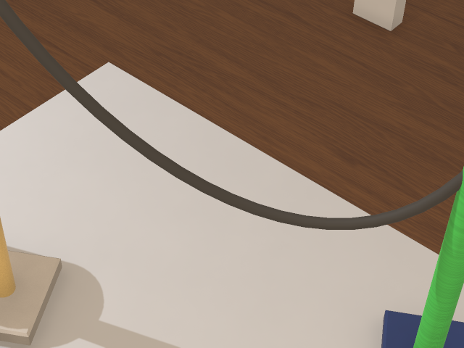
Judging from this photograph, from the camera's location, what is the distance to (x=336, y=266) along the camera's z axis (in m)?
0.77

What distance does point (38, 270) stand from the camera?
743 mm

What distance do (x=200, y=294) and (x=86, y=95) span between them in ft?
0.79

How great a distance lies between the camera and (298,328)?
0.73 metres

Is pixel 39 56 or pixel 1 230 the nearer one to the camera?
pixel 39 56

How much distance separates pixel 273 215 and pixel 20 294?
0.773 ft

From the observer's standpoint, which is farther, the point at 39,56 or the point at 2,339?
the point at 2,339

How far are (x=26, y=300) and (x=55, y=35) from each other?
1513mm

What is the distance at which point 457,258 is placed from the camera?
598mm

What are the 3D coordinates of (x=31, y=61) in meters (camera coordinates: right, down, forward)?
(-0.454, -0.255, 2.080)

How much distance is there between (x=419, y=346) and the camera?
2.214ft

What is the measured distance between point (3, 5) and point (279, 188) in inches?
14.56

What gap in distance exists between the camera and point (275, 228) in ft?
2.63

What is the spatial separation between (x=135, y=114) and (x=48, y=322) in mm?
256

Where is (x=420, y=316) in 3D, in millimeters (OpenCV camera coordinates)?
(147, 112, 719)

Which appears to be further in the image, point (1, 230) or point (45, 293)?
point (45, 293)

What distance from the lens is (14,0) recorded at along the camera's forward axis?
2251 mm

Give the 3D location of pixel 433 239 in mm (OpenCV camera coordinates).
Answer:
(379, 123, 1723)

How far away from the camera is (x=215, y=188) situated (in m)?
0.61

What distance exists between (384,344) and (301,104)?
1.33m

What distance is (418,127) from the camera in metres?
1.95

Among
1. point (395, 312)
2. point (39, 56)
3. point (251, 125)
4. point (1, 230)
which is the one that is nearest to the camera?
point (39, 56)

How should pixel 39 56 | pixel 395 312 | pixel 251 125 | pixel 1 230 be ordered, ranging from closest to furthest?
pixel 39 56 → pixel 1 230 → pixel 395 312 → pixel 251 125
